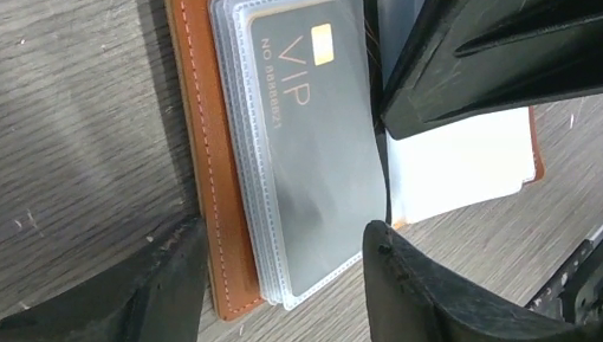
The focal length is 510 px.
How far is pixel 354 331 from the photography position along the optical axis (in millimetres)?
210

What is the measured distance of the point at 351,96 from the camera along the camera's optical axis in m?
0.163

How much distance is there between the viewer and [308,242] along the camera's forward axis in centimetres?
16.2

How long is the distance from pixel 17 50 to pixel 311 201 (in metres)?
0.090

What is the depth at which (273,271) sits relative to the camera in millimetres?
157

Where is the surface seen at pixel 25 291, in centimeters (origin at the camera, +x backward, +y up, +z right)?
(-12.4, -3.0, -6.8)

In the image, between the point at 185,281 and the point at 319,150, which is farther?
the point at 319,150

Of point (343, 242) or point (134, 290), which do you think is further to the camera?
point (343, 242)

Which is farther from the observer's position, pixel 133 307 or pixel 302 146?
pixel 302 146

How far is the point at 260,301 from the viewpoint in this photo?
0.164 meters

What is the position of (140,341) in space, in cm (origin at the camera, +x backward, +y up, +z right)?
(-8.1, -2.7, -2.6)

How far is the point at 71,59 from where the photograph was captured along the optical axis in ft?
0.388

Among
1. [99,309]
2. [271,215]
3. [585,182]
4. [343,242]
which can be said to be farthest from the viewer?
[585,182]

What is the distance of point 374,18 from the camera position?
6.44 inches

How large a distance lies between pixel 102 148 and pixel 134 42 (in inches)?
1.10

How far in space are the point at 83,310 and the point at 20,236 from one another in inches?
2.14

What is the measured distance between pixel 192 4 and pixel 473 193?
5.00 inches

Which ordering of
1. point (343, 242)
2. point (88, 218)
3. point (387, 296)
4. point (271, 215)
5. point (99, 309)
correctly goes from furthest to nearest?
point (343, 242) > point (271, 215) > point (88, 218) > point (387, 296) > point (99, 309)

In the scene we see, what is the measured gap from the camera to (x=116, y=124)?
0.422 feet

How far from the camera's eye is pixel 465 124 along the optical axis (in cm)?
18.7

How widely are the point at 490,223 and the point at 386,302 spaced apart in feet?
0.562

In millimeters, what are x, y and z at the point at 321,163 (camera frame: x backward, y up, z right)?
(-160, 2, 6)

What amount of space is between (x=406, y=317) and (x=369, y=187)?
89 millimetres
